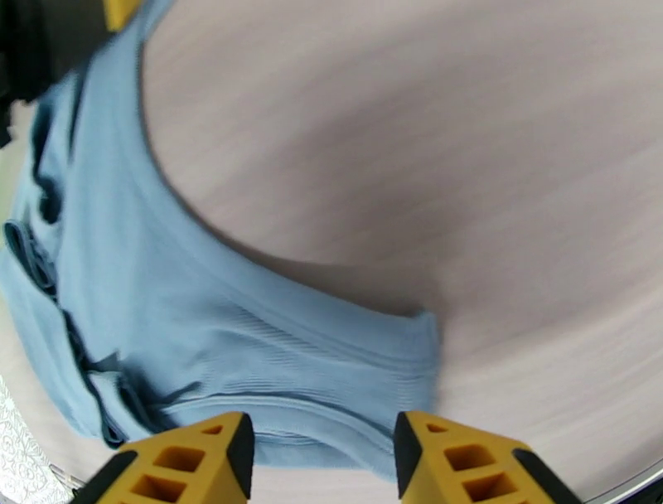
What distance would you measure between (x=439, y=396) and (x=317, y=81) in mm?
126

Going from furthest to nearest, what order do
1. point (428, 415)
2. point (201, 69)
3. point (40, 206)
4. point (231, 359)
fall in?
point (40, 206), point (231, 359), point (201, 69), point (428, 415)

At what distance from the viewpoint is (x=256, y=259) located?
0.13 metres

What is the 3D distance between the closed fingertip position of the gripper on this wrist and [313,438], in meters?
0.07

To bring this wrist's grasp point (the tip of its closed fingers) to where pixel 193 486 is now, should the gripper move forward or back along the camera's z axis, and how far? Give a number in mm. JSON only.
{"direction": "back", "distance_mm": 37}

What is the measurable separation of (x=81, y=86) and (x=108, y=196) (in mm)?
78

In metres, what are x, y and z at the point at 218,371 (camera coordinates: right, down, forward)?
(-0.053, 0.055, 0.155)

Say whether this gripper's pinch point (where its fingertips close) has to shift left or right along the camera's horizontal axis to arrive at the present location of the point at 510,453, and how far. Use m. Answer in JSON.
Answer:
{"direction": "right", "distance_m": 0.038}

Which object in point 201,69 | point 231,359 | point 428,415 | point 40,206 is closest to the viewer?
point 428,415

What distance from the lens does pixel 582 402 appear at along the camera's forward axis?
0.11 meters

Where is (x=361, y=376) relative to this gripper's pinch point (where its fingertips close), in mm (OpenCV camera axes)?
(10, -2, 40)

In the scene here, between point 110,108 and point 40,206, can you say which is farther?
point 40,206

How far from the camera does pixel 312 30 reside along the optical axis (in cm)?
10.6

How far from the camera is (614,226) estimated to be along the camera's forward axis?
0.09 metres

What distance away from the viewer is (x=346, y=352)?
129 mm

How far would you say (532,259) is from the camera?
0.336 ft

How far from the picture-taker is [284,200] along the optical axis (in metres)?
0.12

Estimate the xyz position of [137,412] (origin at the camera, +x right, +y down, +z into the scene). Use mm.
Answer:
(-115, 93, 167)

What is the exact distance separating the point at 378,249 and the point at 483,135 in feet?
0.17

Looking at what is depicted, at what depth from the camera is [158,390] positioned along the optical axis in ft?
0.57

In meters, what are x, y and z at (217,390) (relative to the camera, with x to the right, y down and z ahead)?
(-0.056, 0.066, 0.158)

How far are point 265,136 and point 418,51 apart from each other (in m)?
0.06

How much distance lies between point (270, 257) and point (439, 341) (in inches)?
2.77

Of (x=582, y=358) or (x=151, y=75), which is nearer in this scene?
(x=582, y=358)

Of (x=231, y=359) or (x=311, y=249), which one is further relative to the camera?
(x=231, y=359)

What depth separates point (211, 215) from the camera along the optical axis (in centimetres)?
13.6

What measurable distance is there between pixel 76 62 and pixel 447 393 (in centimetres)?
21.7
